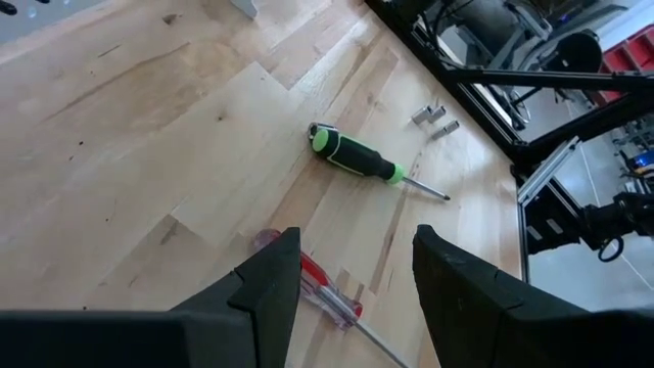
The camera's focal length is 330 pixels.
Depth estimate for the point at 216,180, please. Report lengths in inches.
9.7 inches
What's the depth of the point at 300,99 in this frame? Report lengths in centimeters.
34.7 centimeters
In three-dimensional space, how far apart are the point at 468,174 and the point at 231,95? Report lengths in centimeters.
37.4 centimeters
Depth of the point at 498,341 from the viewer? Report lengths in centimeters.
6.1 centimeters
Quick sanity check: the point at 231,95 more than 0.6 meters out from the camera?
No
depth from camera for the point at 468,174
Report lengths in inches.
19.9 inches
